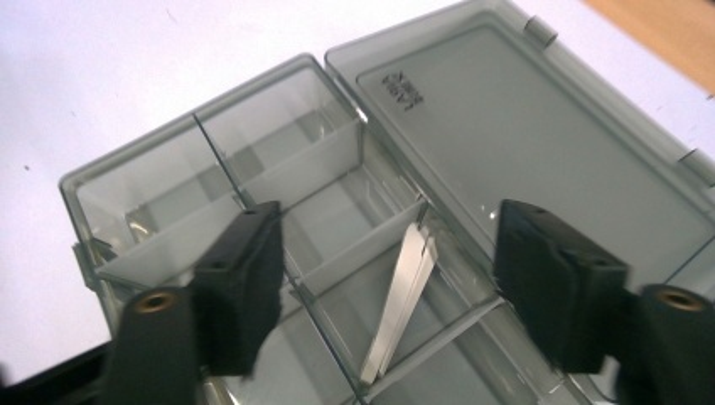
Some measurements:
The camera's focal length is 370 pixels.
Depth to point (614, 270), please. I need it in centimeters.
6.4cm.
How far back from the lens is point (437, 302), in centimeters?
Depth: 17.5cm.
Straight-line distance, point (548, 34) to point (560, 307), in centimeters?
21.1cm or so.
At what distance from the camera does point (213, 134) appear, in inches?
The camera is 7.3in from point (213, 134).
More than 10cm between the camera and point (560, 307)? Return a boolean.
false
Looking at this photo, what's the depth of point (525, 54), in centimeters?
I'd estimate 22.5cm.
